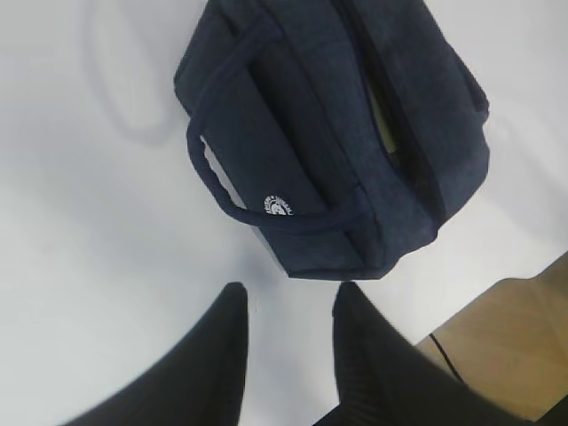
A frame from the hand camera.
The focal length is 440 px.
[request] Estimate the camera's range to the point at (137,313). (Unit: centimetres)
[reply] about 38.9 centimetres
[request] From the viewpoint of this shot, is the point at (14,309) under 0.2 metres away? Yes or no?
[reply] no
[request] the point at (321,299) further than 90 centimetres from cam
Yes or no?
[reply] no
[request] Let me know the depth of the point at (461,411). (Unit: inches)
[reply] about 2.5 inches
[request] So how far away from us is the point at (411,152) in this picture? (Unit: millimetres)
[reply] about 318 millimetres
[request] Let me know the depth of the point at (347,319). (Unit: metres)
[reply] about 0.099 metres
